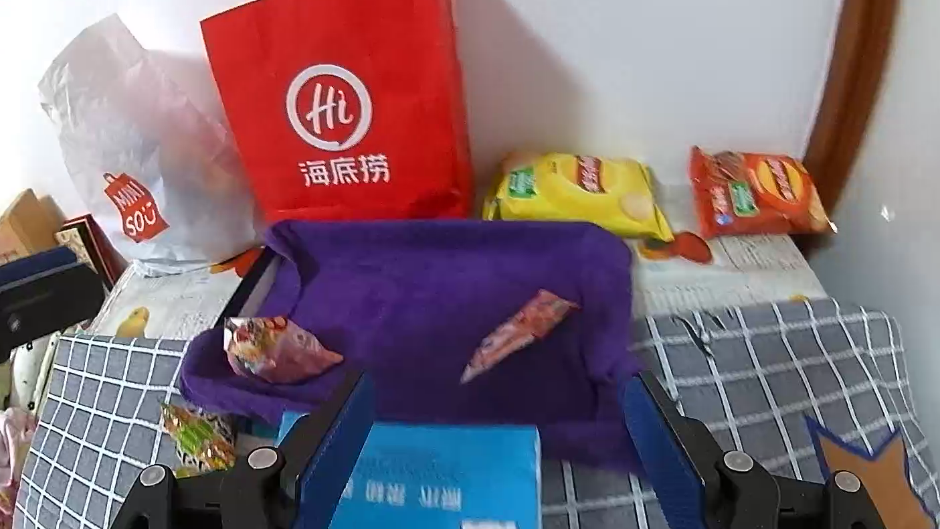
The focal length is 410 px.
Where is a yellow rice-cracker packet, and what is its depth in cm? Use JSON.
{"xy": [605, 192], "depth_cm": 40.5}
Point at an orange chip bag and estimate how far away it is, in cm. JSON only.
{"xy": [743, 192], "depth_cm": 40.1}
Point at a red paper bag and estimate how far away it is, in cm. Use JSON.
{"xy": [338, 77], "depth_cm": 30.1}
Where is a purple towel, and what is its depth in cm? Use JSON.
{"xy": [405, 298], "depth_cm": 35.7}
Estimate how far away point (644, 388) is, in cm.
9.9
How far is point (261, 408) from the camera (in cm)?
24.2
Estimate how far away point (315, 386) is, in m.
0.29
